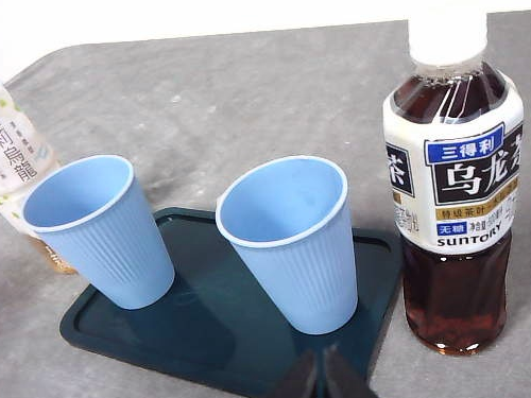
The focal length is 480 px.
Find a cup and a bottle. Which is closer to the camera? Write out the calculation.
Cup: at (284, 218), depth ≈ 33.5 cm
Bottle: at (451, 120), depth ≈ 19.7 cm
Comparison: 19.7 < 33.5
Answer: bottle
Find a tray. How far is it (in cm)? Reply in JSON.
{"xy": [216, 332], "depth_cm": 36.4}
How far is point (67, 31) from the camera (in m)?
0.88
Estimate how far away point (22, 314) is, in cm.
43.1
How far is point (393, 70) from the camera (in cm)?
58.3
